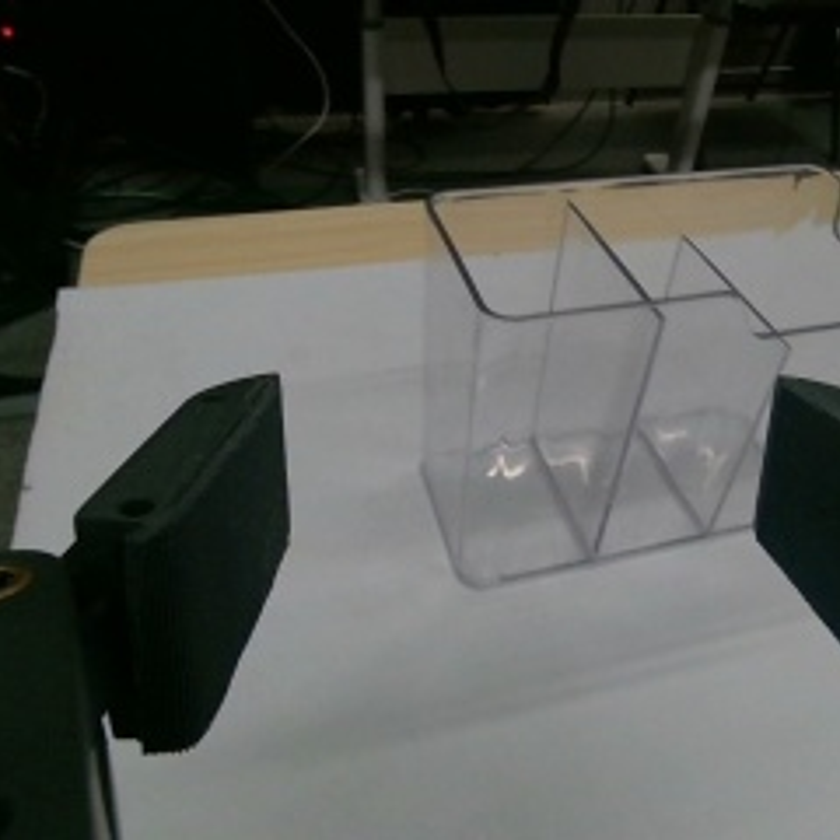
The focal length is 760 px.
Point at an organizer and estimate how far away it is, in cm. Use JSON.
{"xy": [586, 327], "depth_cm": 18.1}
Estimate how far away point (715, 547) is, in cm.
25.3
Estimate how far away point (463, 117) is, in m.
2.12
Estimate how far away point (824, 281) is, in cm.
23.7
